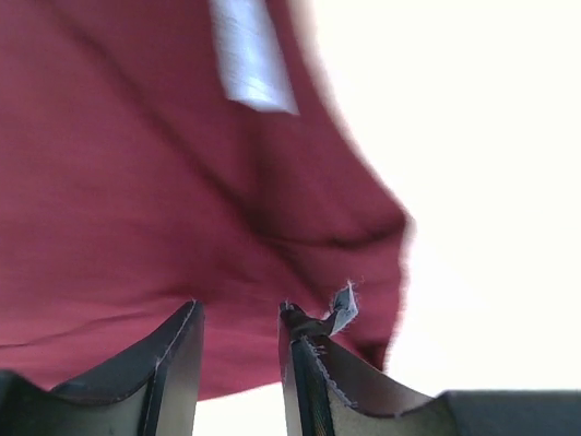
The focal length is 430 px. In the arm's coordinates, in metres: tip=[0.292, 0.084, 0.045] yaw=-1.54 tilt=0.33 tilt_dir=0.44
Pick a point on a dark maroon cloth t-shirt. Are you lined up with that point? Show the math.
Dark maroon cloth t-shirt: pixel (86, 188)
Spot straight below the gripper: (248, 276)
Offset right in the picture ≈ -0.057 m
Offset up in the picture ≈ 0.037 m
Picture right, in the arm's axes = (cos(yaw), sin(yaw)) = (cos(-1.54), sin(-1.54)) = (0.031, -1.000)
Picture up, in the arm's axes = (-sin(yaw), cos(yaw)) = (1.000, 0.031)
Move = offset right * picture right + offset up * picture up = -0.057 * (0.031, -1.000) + 0.037 * (1.000, 0.031) = (0.035, 0.058) m
Target = tip + move = (0.292, 0.084) + (0.035, 0.058) = (0.327, 0.142) m
Length of the move = sqrt(0.035^2 + 0.058^2) = 0.068 m
Lined up (within 0.02 m)? 0.068 >= 0.02, so no
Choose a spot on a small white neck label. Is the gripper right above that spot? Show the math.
Small white neck label: pixel (249, 54)
Spot straight below the gripper: (248, 276)
Offset right in the picture ≈ -0.002 m
Offset up in the picture ≈ 0.078 m
Picture right, in the arm's axes = (cos(yaw), sin(yaw)) = (cos(-1.54), sin(-1.54)) = (0.031, -1.000)
Picture up, in the arm's axes = (-sin(yaw), cos(yaw)) = (1.000, 0.031)
Move = offset right * picture right + offset up * picture up = -0.002 * (0.031, -1.000) + 0.078 * (1.000, 0.031) = (0.078, 0.004) m
Target = tip + move = (0.292, 0.084) + (0.078, 0.004) = (0.370, 0.088) m
Length of the move = sqrt(0.078^2 + 0.004^2) = 0.078 m
Lined up (within 0.02 m)? 0.078 >= 0.02, so no
